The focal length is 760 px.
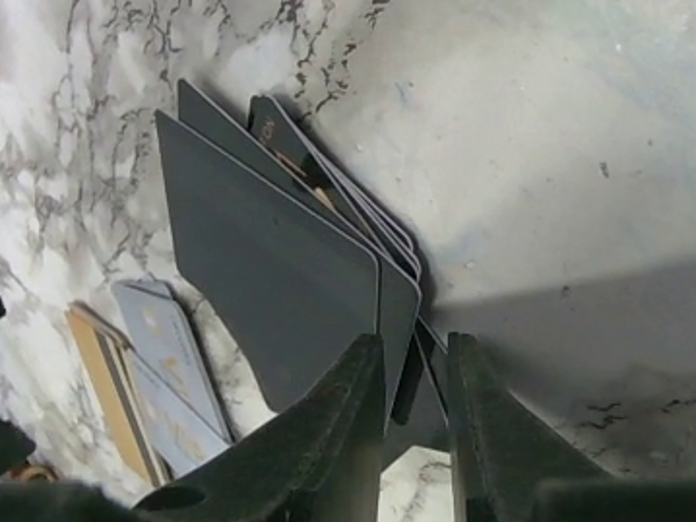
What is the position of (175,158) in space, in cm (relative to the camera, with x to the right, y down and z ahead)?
(-4.5, -2.7, 20.8)

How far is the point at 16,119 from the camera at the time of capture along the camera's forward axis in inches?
12.63

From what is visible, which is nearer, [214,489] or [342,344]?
[214,489]

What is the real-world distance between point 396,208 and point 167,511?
3.49 inches

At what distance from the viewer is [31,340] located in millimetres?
475

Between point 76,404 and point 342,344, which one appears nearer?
point 342,344

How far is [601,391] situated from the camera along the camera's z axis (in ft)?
0.411

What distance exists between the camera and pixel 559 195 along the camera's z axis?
0.116 meters

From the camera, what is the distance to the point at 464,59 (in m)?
0.121

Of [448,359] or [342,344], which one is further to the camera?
[342,344]

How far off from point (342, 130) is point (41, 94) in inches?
6.85

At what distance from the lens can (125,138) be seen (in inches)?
9.54

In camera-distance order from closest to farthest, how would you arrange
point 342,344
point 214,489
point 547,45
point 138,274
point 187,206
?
point 214,489, point 547,45, point 342,344, point 187,206, point 138,274

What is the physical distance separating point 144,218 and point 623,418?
177 millimetres

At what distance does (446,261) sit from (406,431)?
0.053 metres

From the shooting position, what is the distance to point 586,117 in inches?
4.19

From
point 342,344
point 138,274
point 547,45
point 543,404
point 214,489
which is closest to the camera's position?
point 214,489

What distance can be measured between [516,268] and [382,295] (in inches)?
1.39

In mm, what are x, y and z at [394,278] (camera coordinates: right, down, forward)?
(9, 3, 152)

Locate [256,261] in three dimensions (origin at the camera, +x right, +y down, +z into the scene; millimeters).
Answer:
(-22, 0, 196)

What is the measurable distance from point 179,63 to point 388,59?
3.13 inches

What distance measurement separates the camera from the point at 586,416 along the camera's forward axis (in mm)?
131

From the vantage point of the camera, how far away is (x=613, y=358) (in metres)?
0.120
